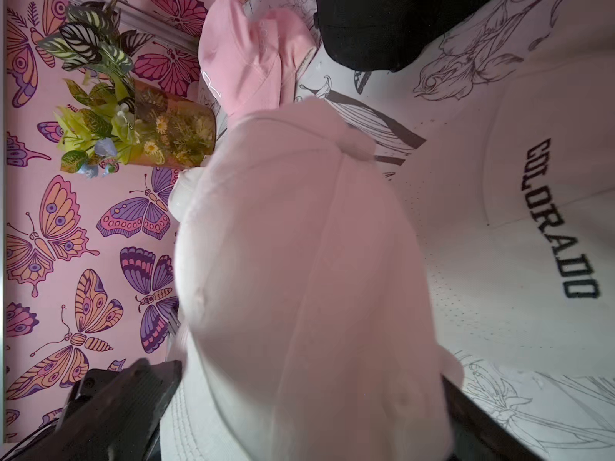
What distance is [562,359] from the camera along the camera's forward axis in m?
0.18

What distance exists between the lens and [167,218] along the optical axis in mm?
723

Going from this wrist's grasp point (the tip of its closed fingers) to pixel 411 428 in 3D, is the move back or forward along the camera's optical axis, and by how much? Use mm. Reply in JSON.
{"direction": "back", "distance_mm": 19}

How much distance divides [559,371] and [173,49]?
87.8 cm

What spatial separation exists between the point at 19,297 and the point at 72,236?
0.17 metres

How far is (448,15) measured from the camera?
222 millimetres

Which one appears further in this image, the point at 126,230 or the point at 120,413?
the point at 126,230

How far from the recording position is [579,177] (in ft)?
0.44

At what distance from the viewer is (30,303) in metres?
0.54

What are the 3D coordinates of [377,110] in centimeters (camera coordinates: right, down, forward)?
(7.0, -11.6, 27.8)

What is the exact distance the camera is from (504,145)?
18.4 centimetres

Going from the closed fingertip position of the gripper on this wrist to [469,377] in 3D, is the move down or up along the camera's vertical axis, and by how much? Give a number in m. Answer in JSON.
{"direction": "down", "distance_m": 0.057}

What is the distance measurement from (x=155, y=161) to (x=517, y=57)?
1.878ft

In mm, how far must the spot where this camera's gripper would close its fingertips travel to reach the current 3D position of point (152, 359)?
896

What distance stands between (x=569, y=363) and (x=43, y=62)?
2.930ft

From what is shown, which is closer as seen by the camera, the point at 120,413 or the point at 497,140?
the point at 120,413

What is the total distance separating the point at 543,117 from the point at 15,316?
0.93m

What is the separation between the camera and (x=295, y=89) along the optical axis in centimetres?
37.1

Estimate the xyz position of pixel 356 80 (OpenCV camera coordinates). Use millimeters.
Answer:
(53, -158, 297)

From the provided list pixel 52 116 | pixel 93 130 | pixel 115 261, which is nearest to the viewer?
pixel 93 130

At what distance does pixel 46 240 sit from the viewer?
544 millimetres

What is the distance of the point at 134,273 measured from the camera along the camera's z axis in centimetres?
69.0

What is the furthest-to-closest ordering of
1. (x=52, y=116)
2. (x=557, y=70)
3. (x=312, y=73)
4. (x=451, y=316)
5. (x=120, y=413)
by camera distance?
(x=52, y=116) > (x=312, y=73) > (x=451, y=316) > (x=557, y=70) > (x=120, y=413)

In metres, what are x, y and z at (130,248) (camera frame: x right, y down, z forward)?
(-0.495, 0.047, 0.671)

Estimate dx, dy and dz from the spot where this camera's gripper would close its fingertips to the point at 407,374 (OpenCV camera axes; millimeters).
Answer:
(41, -9, -12)

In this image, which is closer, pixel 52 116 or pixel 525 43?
pixel 525 43

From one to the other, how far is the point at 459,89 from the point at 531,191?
0.11 m
